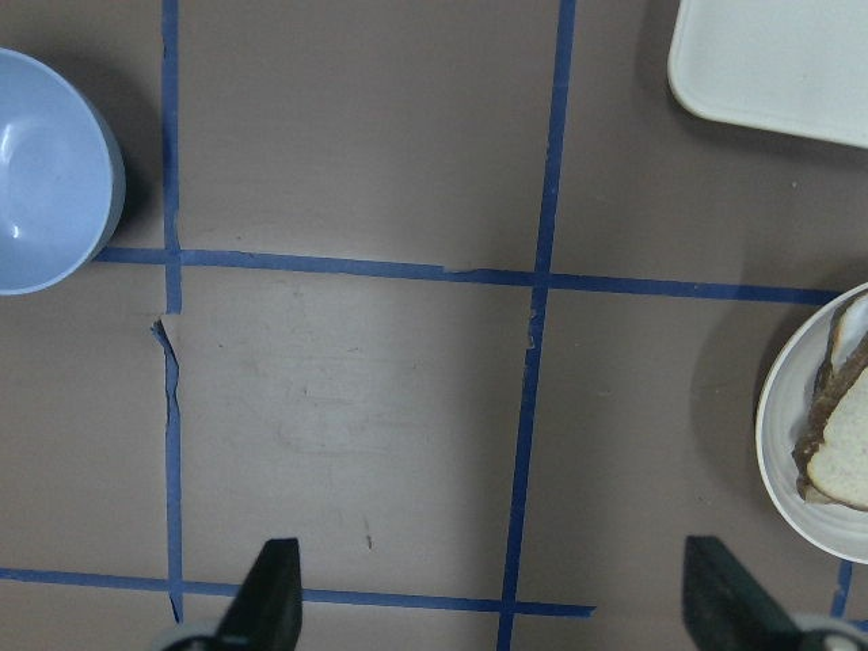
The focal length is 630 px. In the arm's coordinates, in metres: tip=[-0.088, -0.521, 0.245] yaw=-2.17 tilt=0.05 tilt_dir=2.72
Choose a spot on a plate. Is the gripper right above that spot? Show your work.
Plate: at (836, 528)
Going straight down, the gripper lands at: (455, 349)
Gap right in the image ≈ 0.259 m
Gap up in the image ≈ -0.129 m
Image right, in the arm's axes = (cos(yaw), sin(yaw)) = (cos(-2.17), sin(-2.17)) = (-0.564, -0.826)
Image up, in the arm's axes = (-sin(yaw), cos(yaw)) = (0.826, -0.564)
Move = gap right · image right + gap up · image up = 0.259 · (-0.564, -0.826) + (-0.129) · (0.826, -0.564) = (-0.253, -0.141) m
Goal = tip + move = (-0.088, -0.521) + (-0.253, -0.141) = (-0.341, -0.662) m
Length of the move = √((-0.253)² + (-0.141)²) = 0.290 m
Lined up (within 0.02 m)? 0.290 ≥ 0.02, so no
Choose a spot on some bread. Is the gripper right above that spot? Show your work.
Bread: at (830, 455)
Going straight down, the gripper lands at: (455, 349)
Gap right in the image ≈ 0.234 m
Gap up in the image ≈ -0.066 m
Image right, in the arm's axes = (cos(yaw), sin(yaw)) = (cos(-2.17), sin(-2.17)) = (-0.564, -0.826)
Image up, in the arm's axes = (-sin(yaw), cos(yaw)) = (0.826, -0.564)
Move = gap right · image right + gap up · image up = 0.234 · (-0.564, -0.826) + (-0.066) · (0.826, -0.564) = (-0.186, -0.156) m
Goal = tip + move = (-0.088, -0.521) + (-0.186, -0.156) = (-0.274, -0.677) m
Length of the move = √((-0.186)² + (-0.156)²) = 0.243 m
Lined up (within 0.02 m)? 0.243 ≥ 0.02, so no
